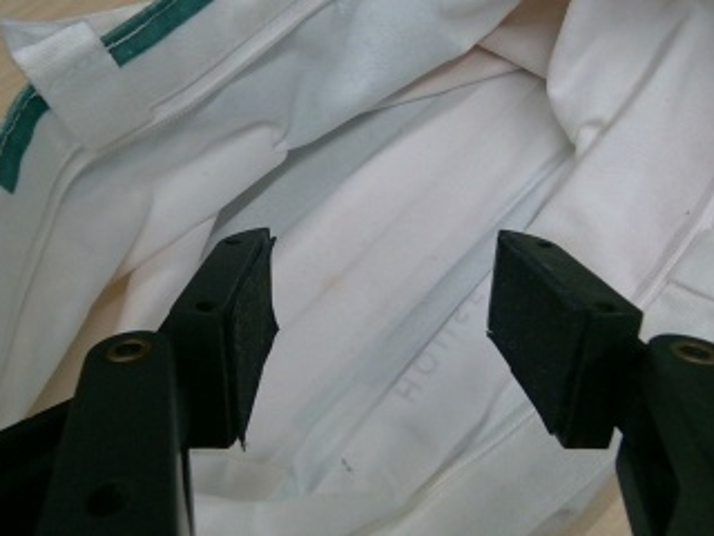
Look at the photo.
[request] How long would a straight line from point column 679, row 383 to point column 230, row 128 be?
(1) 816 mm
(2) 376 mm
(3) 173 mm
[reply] (3)
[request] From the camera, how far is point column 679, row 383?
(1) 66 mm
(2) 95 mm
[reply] (1)
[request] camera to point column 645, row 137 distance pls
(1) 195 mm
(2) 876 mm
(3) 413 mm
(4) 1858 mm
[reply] (1)
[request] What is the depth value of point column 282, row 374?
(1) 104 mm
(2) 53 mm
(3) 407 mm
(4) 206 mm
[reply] (4)
